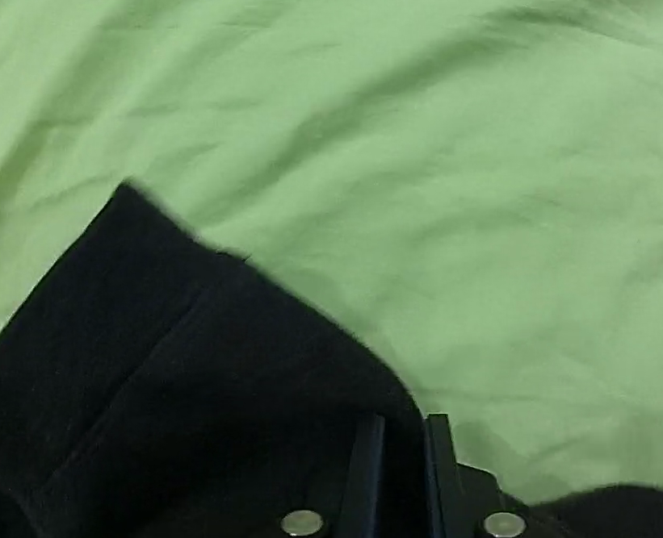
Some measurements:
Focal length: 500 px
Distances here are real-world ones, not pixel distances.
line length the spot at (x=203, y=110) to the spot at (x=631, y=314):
0.163 m
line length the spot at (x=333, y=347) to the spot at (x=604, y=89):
0.128 m
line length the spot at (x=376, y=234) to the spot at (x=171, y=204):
0.073 m
